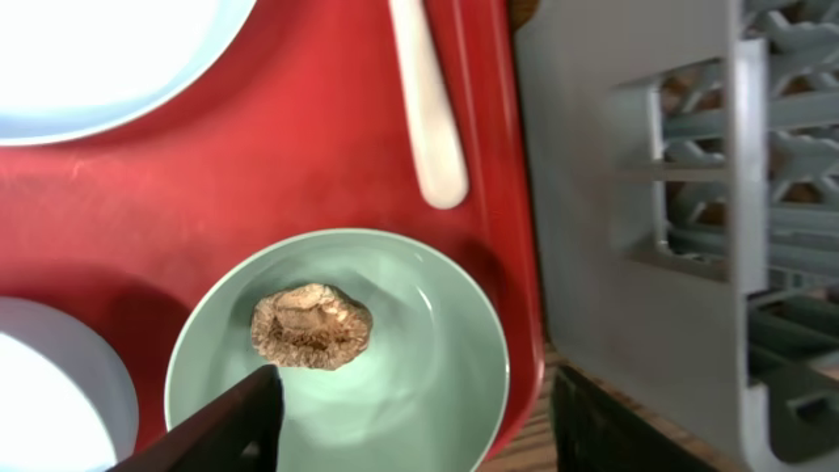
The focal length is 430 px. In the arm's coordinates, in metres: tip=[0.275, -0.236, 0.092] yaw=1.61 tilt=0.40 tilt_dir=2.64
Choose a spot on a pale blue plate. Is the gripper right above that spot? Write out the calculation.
Pale blue plate: at (91, 53)
Where the gripper would land: (371, 287)
Offset right in the picture ≈ -0.103 m
Offset up in the picture ≈ 0.092 m
Picture right, in the arm's axes = (cos(yaw), sin(yaw)) = (cos(1.61), sin(1.61)) = (-0.039, 0.999)
Picture up, in the arm's axes = (-sin(yaw), cos(yaw)) = (-0.999, -0.039)
Move = offset right * picture right + offset up * picture up = -0.103 * (-0.039, 0.999) + 0.092 * (-0.999, -0.039) = (-0.088, -0.106) m
Goal = tip + move = (0.275, -0.236) + (-0.088, -0.106) = (0.187, -0.342) m
Distance to move = sqrt((-0.088)^2 + (-0.106)^2) = 0.138 m
Lined up (within 0.02 m)? 0.138 >= 0.02, so no
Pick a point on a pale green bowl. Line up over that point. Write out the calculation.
Pale green bowl: at (451, 295)
Where the gripper would land: (371, 287)
Offset right in the picture ≈ 0.030 m
Offset up in the picture ≈ 0.001 m
Picture right, in the arm's axes = (cos(yaw), sin(yaw)) = (cos(1.61), sin(1.61)) = (-0.039, 0.999)
Picture up, in the arm's axes = (-sin(yaw), cos(yaw)) = (-0.999, -0.039)
Move = offset right * picture right + offset up * picture up = 0.030 * (-0.039, 0.999) + 0.001 * (-0.999, -0.039) = (-0.002, 0.030) m
Goal = tip + move = (0.275, -0.236) + (-0.002, 0.030) = (0.273, -0.206) m
Distance to move = sqrt((-0.002)^2 + 0.030^2) = 0.030 m
Lined up before moving (within 0.02 m)? 0.030 >= 0.02, so no
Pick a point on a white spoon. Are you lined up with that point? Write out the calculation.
White spoon: at (426, 106)
Where the gripper would land: (371, 287)
Offset right in the picture ≈ 0.022 m
Offset up in the picture ≈ 0.078 m
Picture right, in the arm's axes = (cos(yaw), sin(yaw)) = (cos(1.61), sin(1.61)) = (-0.039, 0.999)
Picture up, in the arm's axes = (-sin(yaw), cos(yaw)) = (-0.999, -0.039)
Move = offset right * picture right + offset up * picture up = 0.022 * (-0.039, 0.999) + 0.078 * (-0.999, -0.039) = (-0.079, 0.019) m
Goal = tip + move = (0.275, -0.236) + (-0.079, 0.019) = (0.196, -0.217) m
Distance to move = sqrt((-0.079)^2 + 0.019^2) = 0.081 m
Lined up (within 0.02 m)? 0.081 >= 0.02, so no
